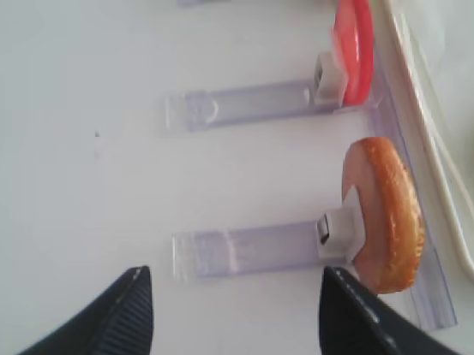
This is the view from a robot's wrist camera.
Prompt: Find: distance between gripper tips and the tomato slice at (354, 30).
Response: 23.1 cm

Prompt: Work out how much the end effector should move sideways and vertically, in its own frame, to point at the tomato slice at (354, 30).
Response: 8.5 cm to the right, 6.4 cm up

